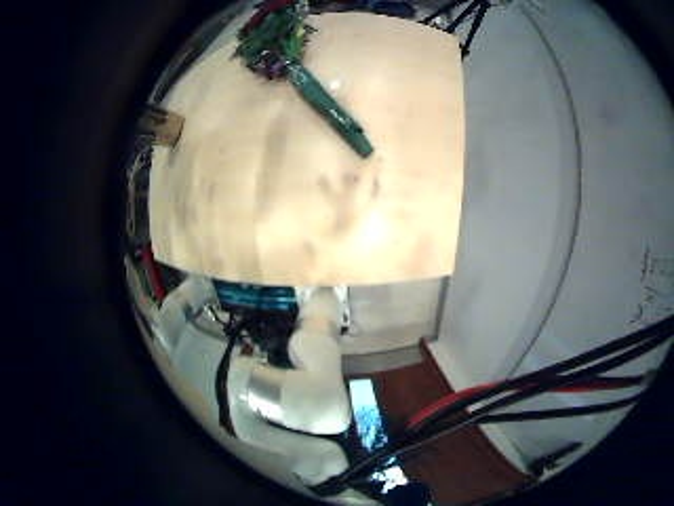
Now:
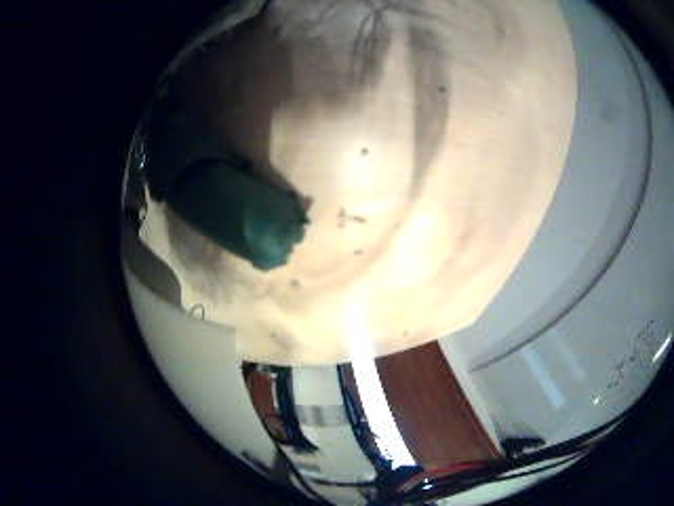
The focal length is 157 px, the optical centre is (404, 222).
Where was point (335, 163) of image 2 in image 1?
[378, 148]
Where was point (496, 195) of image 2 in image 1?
[420, 161]
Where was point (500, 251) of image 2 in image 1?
[435, 190]
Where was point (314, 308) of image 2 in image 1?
[359, 194]
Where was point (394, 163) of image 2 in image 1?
[389, 150]
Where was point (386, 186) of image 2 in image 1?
[387, 154]
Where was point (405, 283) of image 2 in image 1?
[393, 190]
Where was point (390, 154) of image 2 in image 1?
[388, 148]
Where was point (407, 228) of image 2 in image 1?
[392, 166]
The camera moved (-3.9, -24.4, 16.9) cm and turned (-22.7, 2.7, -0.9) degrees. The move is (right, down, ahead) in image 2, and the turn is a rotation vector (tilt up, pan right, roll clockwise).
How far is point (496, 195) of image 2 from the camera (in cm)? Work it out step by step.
Match in image 1: (420, 161)
Lens distortion: too large to triangulate
Depth ≈ 9.9 cm
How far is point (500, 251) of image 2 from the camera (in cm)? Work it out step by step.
Match in image 1: (435, 190)
Lens distortion: too large to triangulate
Depth ≈ 14.6 cm
